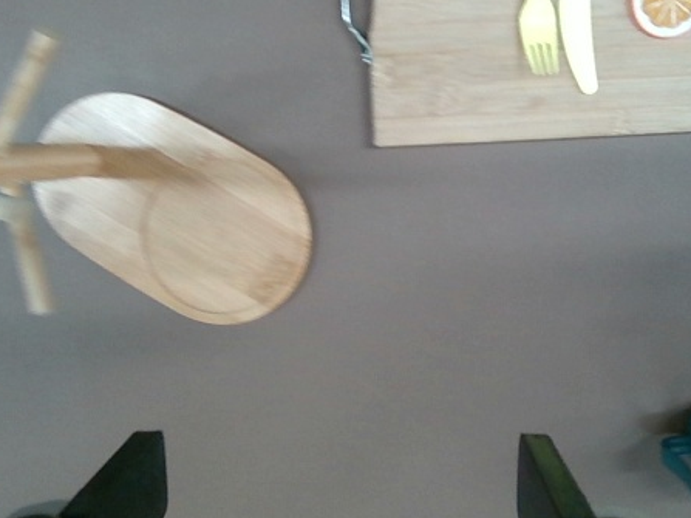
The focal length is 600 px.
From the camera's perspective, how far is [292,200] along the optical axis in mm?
461

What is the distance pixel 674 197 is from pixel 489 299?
0.17 m

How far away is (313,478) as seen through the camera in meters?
0.51

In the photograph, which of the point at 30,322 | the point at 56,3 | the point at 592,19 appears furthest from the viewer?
the point at 30,322

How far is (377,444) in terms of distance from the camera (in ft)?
1.65

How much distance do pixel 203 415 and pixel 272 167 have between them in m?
0.21

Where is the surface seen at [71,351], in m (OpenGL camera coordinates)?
(-0.220, -0.075, -0.497)

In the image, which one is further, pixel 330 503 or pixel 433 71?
pixel 330 503

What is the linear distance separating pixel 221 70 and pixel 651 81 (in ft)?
1.06

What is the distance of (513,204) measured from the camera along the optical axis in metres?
0.46

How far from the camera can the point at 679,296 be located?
1.553 feet

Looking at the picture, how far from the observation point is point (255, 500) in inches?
20.33

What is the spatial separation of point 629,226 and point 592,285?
55 millimetres

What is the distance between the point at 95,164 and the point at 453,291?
0.952ft

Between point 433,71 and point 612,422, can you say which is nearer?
point 433,71

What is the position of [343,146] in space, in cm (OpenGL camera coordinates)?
(-0.1, 8.7, -46.0)

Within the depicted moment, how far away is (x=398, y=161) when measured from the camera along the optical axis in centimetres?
46.1

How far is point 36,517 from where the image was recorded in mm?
117

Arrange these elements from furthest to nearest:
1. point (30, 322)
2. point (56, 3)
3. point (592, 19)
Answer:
point (30, 322)
point (56, 3)
point (592, 19)

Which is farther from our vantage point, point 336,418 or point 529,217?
point 336,418

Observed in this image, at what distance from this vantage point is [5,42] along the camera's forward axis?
455mm

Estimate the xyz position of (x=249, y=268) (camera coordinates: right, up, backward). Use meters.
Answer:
(-0.074, -0.007, -0.471)

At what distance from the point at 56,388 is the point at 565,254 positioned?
42.7 cm
